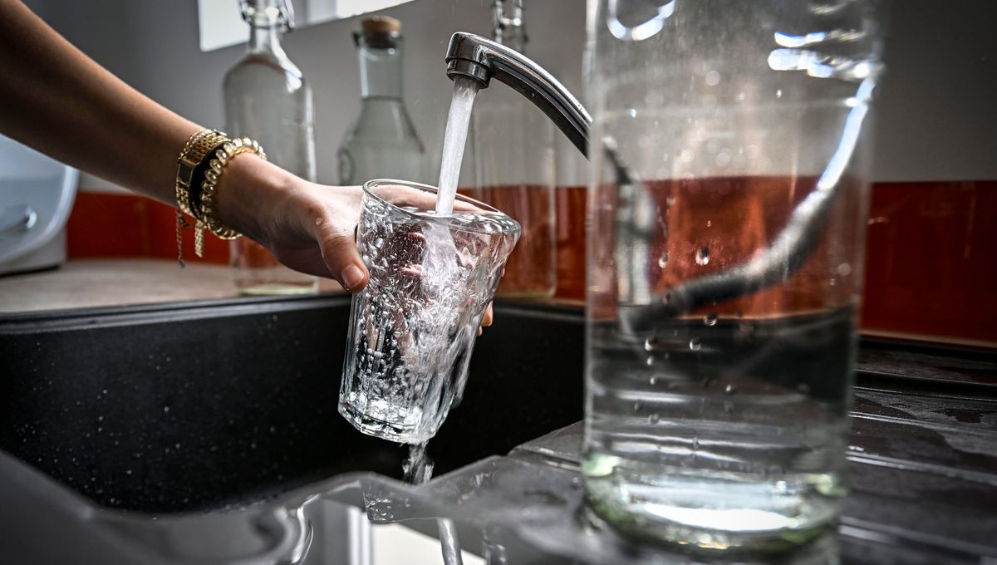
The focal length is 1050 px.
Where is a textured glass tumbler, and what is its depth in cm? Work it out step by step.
Location: (417, 306)
Edge pixels: (387, 438), (434, 189)
Size in pixels = √((434 - 387)² + (438 - 189)²) = 253 px
Physical size ≈ 11.0 cm
Distance = focal length · physical size / size in pixels = 1050 · 11.0 / 253 = 45.7 cm
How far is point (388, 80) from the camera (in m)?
0.798
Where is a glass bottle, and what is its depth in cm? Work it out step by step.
Location: (380, 111)
Edge pixels: (378, 16), (382, 178)
Size in pixels = √((382 - 378)² + (178 - 16)²) = 162 px
Physical size ≈ 12.4 cm
Distance = focal length · physical size / size in pixels = 1050 · 12.4 / 162 = 80.4 cm
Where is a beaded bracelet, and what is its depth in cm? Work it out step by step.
Location: (204, 184)
Edge pixels: (184, 265), (218, 130)
Size in pixels = √((218 - 184)² + (265 - 130)²) = 139 px
Physical size ≈ 8.0 cm
Distance = focal length · physical size / size in pixels = 1050 · 8.0 / 139 = 60.4 cm
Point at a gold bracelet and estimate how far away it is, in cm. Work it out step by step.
Location: (189, 180)
Edge pixels: (180, 265), (201, 130)
Size in pixels = √((201 - 180)² + (265 - 130)²) = 137 px
Physical size ≈ 7.9 cm
Distance = focal length · physical size / size in pixels = 1050 · 7.9 / 137 = 60.5 cm
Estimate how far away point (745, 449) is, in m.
0.342
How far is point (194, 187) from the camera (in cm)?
60.4
